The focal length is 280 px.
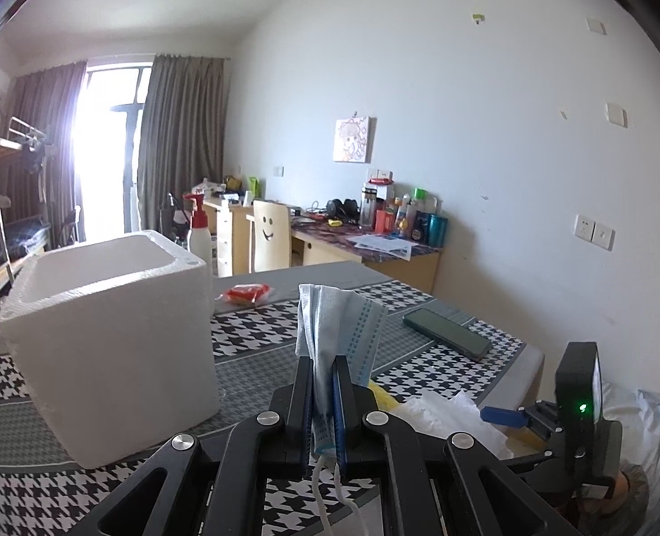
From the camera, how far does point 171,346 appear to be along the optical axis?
0.182 m

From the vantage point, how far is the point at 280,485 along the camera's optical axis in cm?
17.4

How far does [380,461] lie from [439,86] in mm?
1555

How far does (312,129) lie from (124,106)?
111.52 inches

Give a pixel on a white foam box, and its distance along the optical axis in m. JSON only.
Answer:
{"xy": [112, 339], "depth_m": 0.141}

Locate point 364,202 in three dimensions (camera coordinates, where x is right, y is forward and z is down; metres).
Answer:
(0.172, 1.366, -0.333)

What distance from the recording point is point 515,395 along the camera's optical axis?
11.78 inches

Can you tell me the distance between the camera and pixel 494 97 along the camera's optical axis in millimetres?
928

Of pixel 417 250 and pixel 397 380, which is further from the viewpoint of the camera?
pixel 417 250

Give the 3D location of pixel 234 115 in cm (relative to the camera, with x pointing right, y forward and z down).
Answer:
(-121.2, 306.1, -201.4)

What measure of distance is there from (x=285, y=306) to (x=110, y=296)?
36.6 cm

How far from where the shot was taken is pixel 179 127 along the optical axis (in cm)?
293.2

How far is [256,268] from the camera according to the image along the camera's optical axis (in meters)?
1.544

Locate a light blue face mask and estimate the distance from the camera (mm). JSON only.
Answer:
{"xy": [342, 321], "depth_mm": 125}

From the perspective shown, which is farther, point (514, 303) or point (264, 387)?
point (514, 303)

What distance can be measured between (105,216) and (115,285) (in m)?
3.887

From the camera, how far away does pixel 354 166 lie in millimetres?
1662

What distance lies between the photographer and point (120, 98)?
7.683 ft

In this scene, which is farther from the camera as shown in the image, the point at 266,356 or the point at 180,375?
the point at 266,356
